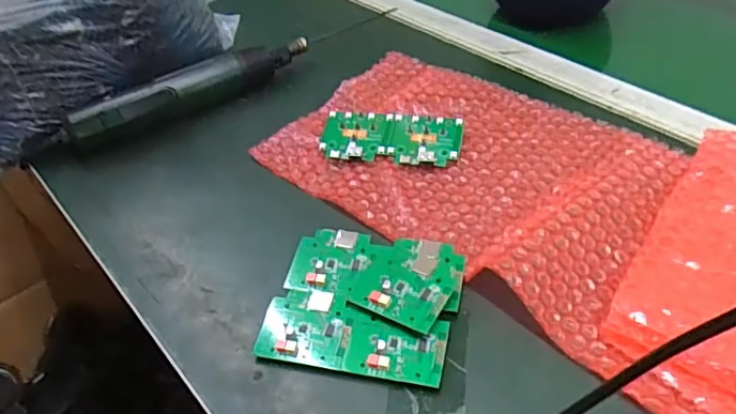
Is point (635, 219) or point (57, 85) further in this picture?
point (57, 85)

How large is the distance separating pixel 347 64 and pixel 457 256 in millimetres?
310

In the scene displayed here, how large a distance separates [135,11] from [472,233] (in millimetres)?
354

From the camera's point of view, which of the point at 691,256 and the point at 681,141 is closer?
the point at 691,256

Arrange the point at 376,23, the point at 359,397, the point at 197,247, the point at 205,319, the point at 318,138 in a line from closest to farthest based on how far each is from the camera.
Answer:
the point at 359,397
the point at 205,319
the point at 197,247
the point at 318,138
the point at 376,23

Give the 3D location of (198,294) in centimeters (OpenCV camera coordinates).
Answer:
(-11.9, 6.2, 41.8)

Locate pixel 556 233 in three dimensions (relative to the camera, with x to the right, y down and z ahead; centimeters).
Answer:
(12.1, 1.7, 39.1)

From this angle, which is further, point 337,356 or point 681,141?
point 681,141

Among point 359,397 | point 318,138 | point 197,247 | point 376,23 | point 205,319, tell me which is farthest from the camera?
point 376,23

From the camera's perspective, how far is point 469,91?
54.6 cm

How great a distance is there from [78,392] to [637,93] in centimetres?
86.7

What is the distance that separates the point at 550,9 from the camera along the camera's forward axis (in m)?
0.628

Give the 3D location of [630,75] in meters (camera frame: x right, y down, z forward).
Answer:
(0.304, -0.152, 0.715)

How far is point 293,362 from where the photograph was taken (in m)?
0.371

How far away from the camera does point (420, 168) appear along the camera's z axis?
482mm

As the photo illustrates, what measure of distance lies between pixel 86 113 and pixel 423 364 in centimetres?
36.8

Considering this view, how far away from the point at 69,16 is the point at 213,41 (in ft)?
0.488

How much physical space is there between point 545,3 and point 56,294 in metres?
0.777

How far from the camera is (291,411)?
0.353 meters

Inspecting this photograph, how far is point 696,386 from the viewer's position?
32.7cm

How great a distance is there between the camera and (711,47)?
680 mm

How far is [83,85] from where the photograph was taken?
21.41 inches

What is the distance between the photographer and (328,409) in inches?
13.82
